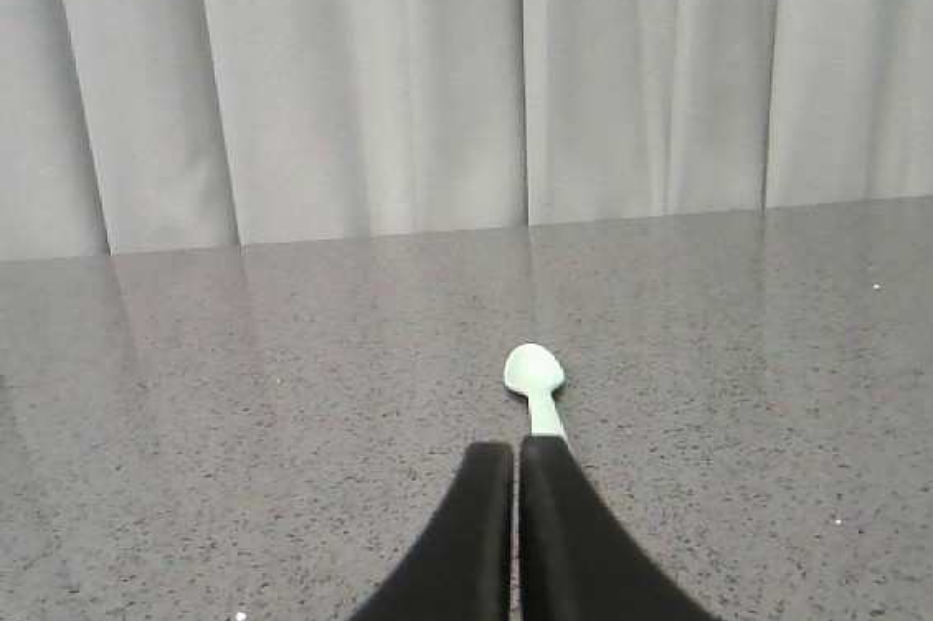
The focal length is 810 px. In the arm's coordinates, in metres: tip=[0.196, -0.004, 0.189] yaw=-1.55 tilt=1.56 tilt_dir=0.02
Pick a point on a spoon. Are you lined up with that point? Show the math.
Spoon: pixel (534, 375)
Going straight down, the gripper lands: below the picture
Error right in the picture ~ 0.017 m
Error up in the picture ~ 0.289 m
Picture right, in the arm's axes = (cos(yaw), sin(yaw)) = (cos(-1.55), sin(-1.55)) = (0.021, -1.000)
Picture up, in the arm's axes = (-sin(yaw), cos(yaw)) = (1.000, 0.021)
Move = error right * picture right + error up * picture up = 0.017 * (0.021, -1.000) + 0.289 * (1.000, 0.021) = (0.289, -0.011) m
Target = tip + move = (0.196, -0.004) + (0.289, -0.011) = (0.485, -0.015) m
Distance to move = sqrt(0.289**2 + (-0.011)**2) = 0.289 m
Lined up (within 0.02 m)? 0.289 >= 0.02, so no
